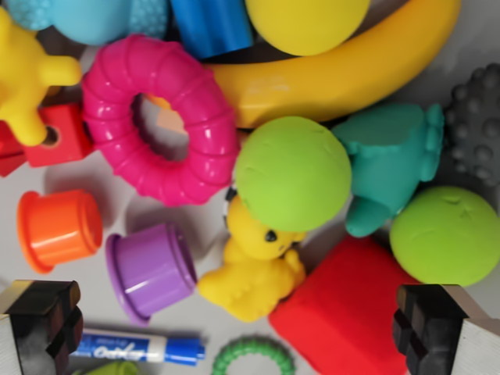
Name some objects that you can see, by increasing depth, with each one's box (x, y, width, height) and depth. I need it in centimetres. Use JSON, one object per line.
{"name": "lime green ball", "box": [236, 116, 116, 115], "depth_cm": 18.2}
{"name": "yellow ball", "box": [246, 0, 124, 55], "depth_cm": 19.0}
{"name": "yellow duck toy", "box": [0, 7, 82, 139], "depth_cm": 19.1}
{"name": "pink ring toy", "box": [83, 35, 156, 170], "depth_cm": 19.3}
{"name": "teal rubber toy", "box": [332, 104, 113, 134], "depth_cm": 19.6}
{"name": "teal rubber toy", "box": [6, 0, 163, 45], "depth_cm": 19.7}
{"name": "gray spiky ball", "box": [446, 63, 54, 123], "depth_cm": 20.2}
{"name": "yellow plastic banana", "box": [209, 0, 252, 128], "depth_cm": 20.6}
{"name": "lime green ball", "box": [390, 187, 110, 99], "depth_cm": 21.7}
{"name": "red block", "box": [24, 103, 69, 64], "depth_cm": 22.0}
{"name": "purple cup", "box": [105, 223, 92, 104], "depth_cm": 22.5}
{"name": "orange cup", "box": [17, 190, 85, 83], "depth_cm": 22.5}
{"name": "red block", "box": [269, 237, 149, 138], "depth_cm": 22.9}
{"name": "red block", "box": [0, 121, 26, 56], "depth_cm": 23.6}
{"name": "yellow duck toy", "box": [198, 195, 108, 128], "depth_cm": 24.8}
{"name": "blue marker", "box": [72, 329, 133, 37], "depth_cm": 27.8}
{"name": "green ring", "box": [212, 338, 83, 37], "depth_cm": 29.1}

